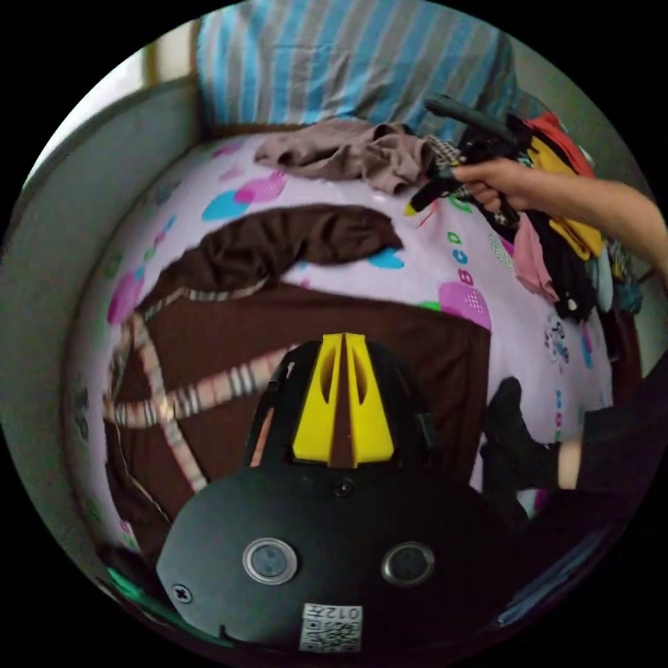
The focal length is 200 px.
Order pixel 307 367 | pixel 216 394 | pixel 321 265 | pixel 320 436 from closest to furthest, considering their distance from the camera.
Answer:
pixel 320 436 < pixel 307 367 < pixel 216 394 < pixel 321 265

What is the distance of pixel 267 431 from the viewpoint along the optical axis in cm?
6.7

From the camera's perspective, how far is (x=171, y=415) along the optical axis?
252 millimetres

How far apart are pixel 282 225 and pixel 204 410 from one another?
374mm

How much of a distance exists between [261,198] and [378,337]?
440 mm

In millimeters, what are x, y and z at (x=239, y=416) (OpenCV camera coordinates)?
(-151, 119, 267)

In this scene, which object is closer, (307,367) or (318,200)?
(307,367)

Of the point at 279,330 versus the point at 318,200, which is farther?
the point at 318,200

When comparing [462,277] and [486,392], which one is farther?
[462,277]

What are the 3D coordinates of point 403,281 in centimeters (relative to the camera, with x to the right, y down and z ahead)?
(12.5, -10.9, 34.5)

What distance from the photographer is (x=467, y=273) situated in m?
0.37

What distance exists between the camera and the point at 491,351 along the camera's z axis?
0.32 m

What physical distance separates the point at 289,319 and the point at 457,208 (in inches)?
23.54

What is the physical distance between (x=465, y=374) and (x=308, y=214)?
0.44 meters

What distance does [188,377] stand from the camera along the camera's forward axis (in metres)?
0.27

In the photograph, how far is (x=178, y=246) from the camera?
33.6 cm

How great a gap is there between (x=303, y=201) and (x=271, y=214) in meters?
0.09

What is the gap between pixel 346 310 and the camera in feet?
1.04

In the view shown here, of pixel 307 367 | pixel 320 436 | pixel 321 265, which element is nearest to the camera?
pixel 320 436

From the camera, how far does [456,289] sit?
0.35m

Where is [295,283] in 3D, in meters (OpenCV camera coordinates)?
(-0.072, -0.097, 0.326)

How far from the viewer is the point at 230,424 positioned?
26.2 centimetres

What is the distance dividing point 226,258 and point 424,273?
39.0 centimetres
